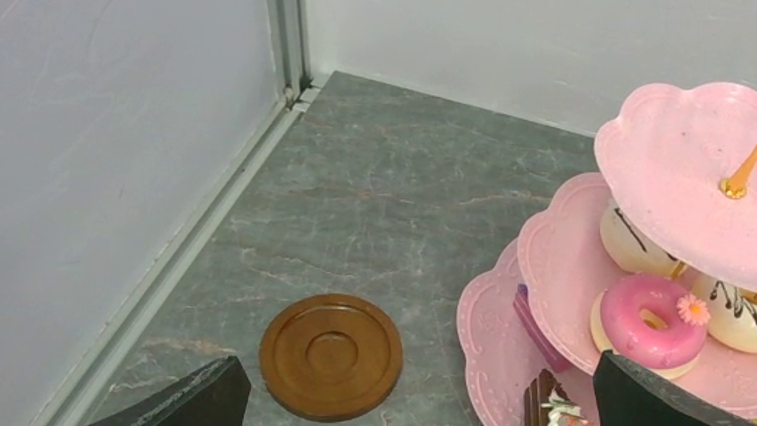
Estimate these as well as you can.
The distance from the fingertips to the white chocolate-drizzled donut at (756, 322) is 0.300 meters.
